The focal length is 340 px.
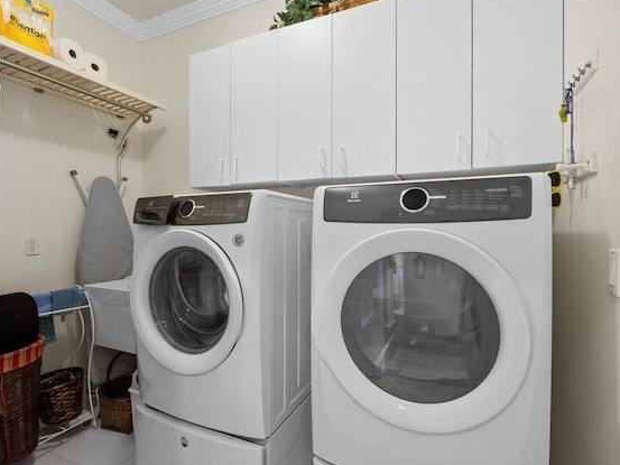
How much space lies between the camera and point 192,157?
6.56 feet

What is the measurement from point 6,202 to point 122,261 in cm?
70

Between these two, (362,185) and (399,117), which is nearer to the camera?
(362,185)

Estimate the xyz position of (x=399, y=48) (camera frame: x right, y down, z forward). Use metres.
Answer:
(0.39, -0.81, 1.50)

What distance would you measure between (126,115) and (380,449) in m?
2.60

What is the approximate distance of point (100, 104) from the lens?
2.20m

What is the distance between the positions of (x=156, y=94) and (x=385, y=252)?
2401 millimetres

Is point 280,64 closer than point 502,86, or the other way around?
point 502,86

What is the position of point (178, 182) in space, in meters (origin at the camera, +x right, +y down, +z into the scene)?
(-0.99, -0.38, 2.51)

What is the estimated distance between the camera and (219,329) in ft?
4.31

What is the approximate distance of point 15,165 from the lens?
6.08 ft

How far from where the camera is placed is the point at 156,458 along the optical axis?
1.33 m

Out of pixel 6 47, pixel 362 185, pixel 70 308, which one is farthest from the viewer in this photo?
pixel 70 308

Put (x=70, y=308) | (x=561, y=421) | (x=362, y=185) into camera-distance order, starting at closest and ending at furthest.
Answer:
(x=362, y=185)
(x=561, y=421)
(x=70, y=308)

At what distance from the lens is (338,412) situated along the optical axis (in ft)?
3.50

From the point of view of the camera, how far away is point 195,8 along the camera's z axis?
238 centimetres

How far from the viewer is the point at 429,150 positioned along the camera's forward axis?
4.81ft

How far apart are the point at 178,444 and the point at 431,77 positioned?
1.79 metres

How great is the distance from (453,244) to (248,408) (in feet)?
2.83

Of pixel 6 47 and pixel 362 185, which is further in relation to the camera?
pixel 6 47

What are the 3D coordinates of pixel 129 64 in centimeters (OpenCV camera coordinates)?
(-138, -128, 253)

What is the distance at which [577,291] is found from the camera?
1178 mm

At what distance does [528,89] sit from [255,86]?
4.14ft
